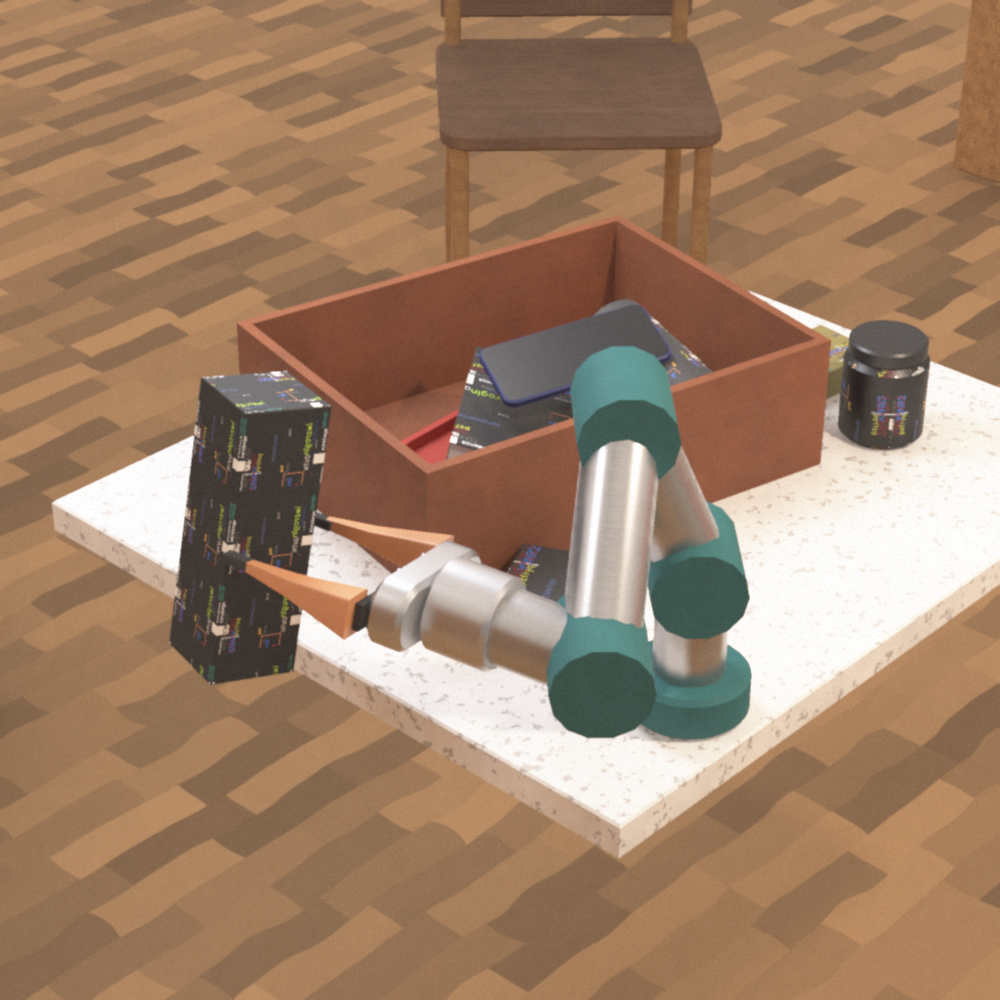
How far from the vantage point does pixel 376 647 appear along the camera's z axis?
183.9 cm

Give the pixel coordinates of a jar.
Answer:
(884, 385)

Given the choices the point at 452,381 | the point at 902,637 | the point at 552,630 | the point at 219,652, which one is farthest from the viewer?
the point at 452,381

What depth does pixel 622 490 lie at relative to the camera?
1.604 meters

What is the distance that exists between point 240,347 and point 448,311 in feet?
0.681

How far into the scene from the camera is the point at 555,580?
1.869 meters

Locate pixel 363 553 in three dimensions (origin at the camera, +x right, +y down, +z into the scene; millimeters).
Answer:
(-110, 43, 1953)

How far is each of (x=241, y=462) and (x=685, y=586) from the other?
0.319 metres

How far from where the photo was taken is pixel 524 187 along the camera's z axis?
4.668m

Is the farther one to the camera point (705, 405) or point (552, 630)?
point (705, 405)

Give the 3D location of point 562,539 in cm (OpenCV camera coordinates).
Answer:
(5.0, 3.2, 194.1)

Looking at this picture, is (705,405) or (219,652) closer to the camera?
(219,652)

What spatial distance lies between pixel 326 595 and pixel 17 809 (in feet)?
5.067

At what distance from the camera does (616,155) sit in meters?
4.804

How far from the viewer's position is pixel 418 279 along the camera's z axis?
6.947 feet

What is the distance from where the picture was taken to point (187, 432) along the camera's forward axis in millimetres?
3840

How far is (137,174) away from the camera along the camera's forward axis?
470.9 cm

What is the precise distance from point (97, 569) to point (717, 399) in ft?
5.622
